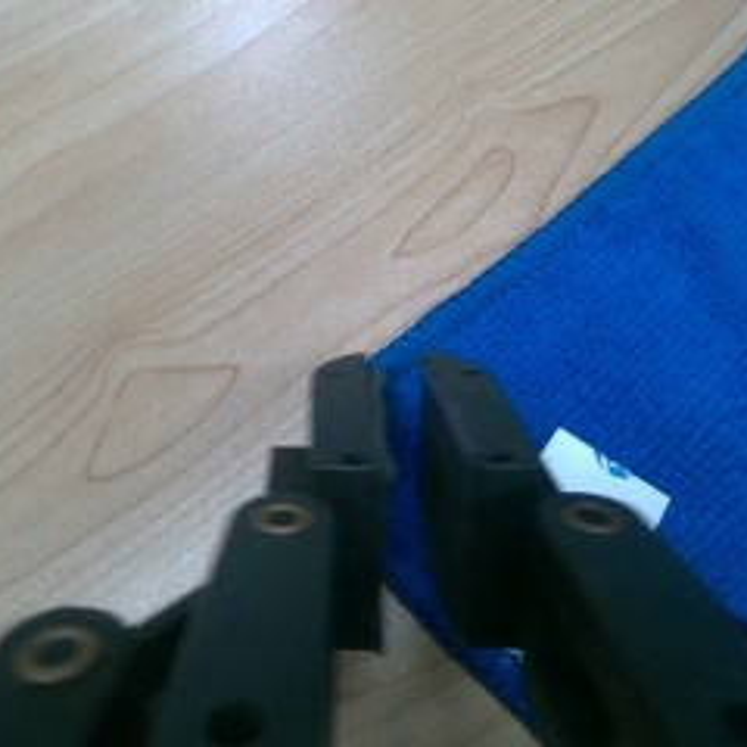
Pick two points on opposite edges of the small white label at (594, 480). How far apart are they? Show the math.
True span ≈ 1.8 cm
Opposite edges: (545, 449), (661, 522)
Span in the image = √((661 − 545)² + (522 − 449)²) = 137 px
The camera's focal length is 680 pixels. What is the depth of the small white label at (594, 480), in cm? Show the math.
Distance = focal length × true span / span in the image = 680 × 1.8 / 137 = 8.9 cm
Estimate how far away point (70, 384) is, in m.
0.118
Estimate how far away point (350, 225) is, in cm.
13.3
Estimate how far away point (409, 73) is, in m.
0.151
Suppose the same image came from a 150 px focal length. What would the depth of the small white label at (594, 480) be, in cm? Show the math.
Distance = focal length × true span / span in the image = 150 × 1.8 / 137 = 2.0 cm
